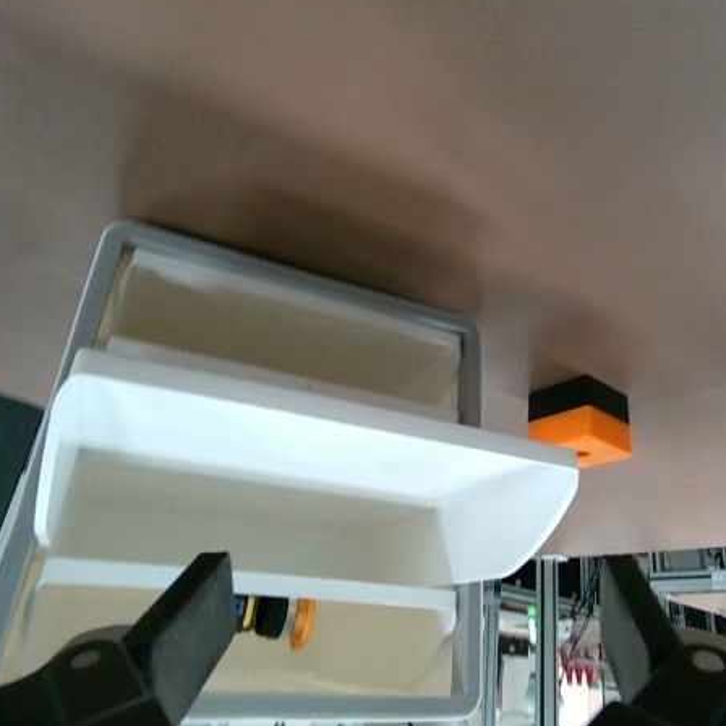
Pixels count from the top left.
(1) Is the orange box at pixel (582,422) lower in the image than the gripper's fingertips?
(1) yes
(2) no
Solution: 2
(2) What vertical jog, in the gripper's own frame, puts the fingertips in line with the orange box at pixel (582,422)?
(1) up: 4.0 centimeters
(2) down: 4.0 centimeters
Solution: 2
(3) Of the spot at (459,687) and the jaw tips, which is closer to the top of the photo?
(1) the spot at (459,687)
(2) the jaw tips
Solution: 2
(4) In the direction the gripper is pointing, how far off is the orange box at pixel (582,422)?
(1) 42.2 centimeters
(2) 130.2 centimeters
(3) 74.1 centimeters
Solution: 1
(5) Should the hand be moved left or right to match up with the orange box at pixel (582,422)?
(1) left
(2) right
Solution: 2
